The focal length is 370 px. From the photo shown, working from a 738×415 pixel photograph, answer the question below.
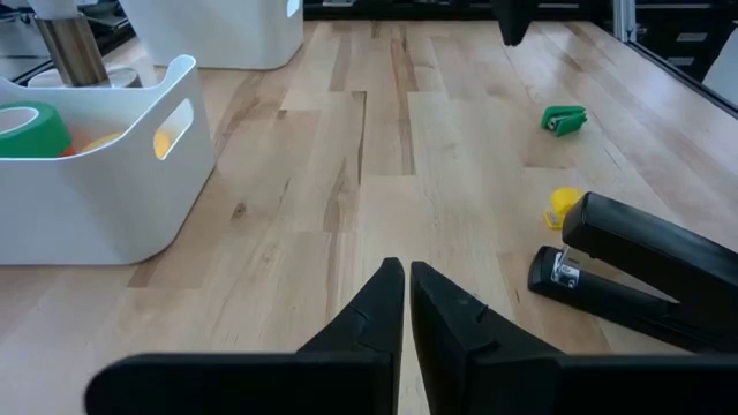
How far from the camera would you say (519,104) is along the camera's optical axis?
15.38 inches

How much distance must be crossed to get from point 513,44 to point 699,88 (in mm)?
292

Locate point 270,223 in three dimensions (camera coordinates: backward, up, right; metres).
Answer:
(-0.254, -0.008, -0.069)

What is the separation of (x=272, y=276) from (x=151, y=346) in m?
0.069

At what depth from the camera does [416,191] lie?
28.0 centimetres

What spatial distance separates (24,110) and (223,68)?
23.1 centimetres

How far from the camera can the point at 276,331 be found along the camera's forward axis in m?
0.192

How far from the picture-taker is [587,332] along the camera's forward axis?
192 millimetres

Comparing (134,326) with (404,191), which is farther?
(404,191)

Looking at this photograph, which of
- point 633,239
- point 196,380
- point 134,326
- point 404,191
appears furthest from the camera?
point 404,191

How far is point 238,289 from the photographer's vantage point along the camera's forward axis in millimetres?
212

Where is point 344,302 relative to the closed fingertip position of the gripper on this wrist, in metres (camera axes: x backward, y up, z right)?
(-0.096, -0.031, -0.026)

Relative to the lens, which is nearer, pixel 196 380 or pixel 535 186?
pixel 196 380

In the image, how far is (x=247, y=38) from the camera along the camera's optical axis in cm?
43.0

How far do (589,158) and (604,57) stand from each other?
0.905 ft

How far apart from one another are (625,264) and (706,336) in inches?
2.21

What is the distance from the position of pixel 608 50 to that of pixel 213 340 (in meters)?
0.599

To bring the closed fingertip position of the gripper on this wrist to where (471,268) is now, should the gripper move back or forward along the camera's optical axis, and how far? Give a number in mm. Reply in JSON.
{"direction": "forward", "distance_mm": 114}

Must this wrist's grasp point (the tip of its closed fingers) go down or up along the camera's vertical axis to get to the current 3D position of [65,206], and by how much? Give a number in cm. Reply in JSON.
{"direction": "up", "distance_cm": 2.1}

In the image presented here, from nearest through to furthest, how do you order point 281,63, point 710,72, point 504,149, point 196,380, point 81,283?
point 196,380 < point 81,283 < point 504,149 < point 281,63 < point 710,72

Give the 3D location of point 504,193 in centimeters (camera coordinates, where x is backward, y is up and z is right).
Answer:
(-27.8, 1.4, 9.9)

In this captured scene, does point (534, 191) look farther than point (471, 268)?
Yes

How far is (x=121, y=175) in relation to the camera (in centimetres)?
18.8

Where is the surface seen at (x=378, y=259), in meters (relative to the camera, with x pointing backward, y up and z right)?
(-0.229, -0.030, 0.004)

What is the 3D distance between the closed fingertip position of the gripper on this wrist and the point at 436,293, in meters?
0.027

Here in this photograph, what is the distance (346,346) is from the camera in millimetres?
60

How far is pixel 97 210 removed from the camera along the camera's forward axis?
0.627 feet
